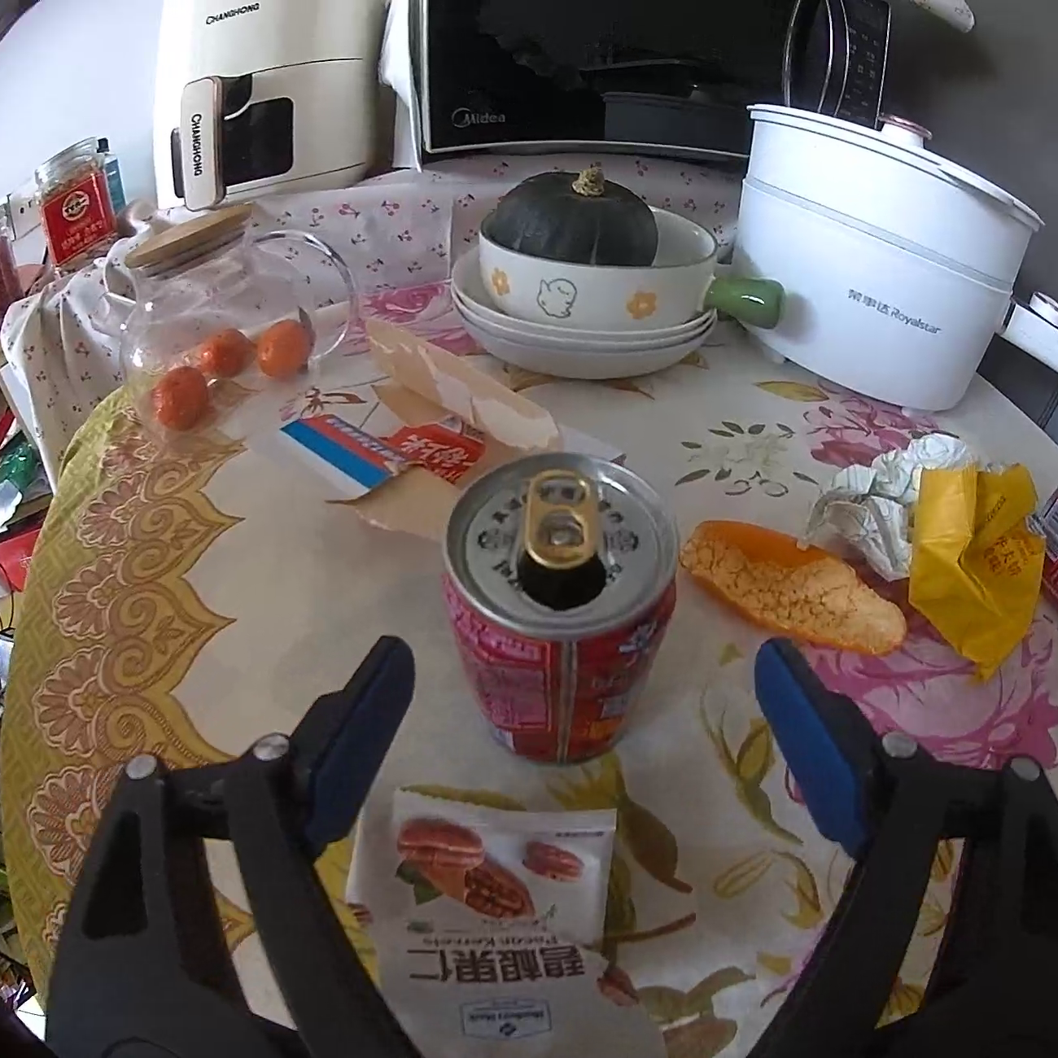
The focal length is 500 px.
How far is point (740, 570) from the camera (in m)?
0.182
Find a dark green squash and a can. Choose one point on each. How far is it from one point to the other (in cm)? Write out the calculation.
Dark green squash: pixel (579, 218), depth ≈ 23.5 cm
Can: pixel (561, 548), depth ≈ 9.8 cm
Gap in the image plane ≈ 16.4 cm
Depth gap = 23.5 - 9.8 = 13.7 cm
Straight-line distance = √(gap in the image plane² + depth gap²) = √(16.4² + 13.7²) = 21.4 cm
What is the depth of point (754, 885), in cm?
11.5
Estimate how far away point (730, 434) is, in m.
0.263
